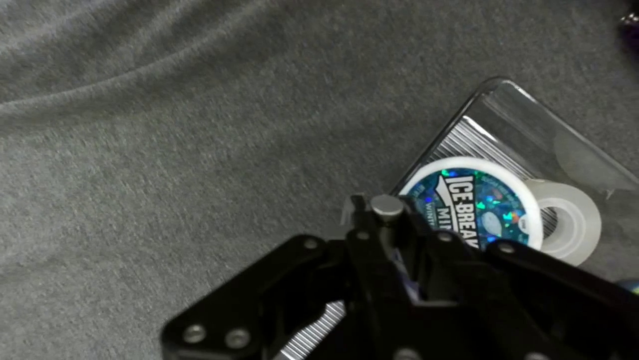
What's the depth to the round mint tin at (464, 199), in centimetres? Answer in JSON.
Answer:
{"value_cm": 20.4}
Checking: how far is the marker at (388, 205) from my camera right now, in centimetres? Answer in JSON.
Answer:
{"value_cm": 15.3}
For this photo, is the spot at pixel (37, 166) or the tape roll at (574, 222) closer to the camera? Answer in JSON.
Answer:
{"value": "tape roll at (574, 222)"}
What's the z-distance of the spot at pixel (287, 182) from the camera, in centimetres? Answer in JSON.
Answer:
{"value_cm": 24.8}
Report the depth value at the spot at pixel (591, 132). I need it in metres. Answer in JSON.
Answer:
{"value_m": 0.226}
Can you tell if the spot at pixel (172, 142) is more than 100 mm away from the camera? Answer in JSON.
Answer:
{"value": true}
